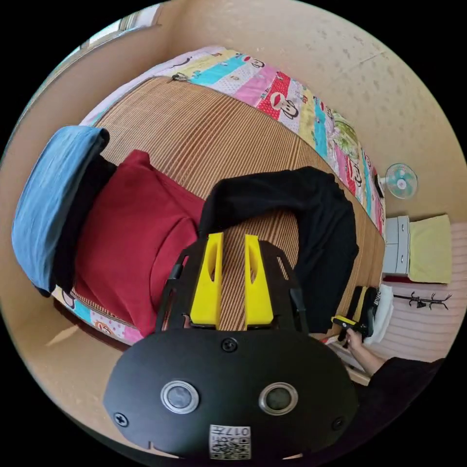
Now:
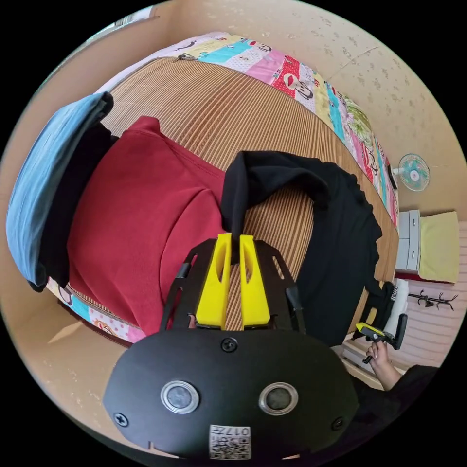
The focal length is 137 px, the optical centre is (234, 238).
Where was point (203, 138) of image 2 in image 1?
[187, 167]
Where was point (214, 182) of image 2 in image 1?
[194, 209]
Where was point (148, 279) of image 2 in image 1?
[141, 288]
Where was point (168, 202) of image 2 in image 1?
[156, 227]
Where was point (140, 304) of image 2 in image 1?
[134, 308]
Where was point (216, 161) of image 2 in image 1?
[197, 189]
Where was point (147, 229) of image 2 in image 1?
[140, 249]
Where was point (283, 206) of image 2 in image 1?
[256, 227]
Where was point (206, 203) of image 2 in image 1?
[186, 229]
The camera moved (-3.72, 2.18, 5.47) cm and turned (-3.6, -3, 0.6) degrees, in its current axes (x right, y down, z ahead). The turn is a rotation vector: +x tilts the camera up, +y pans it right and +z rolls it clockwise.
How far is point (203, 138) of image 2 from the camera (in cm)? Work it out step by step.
Match in image 1: (187, 167)
Lens distortion: too large to triangulate
Depth ≈ 25.0 cm
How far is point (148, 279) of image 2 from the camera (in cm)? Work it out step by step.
Match in image 1: (141, 288)
Lens distortion: too large to triangulate
Depth ≈ 17.6 cm
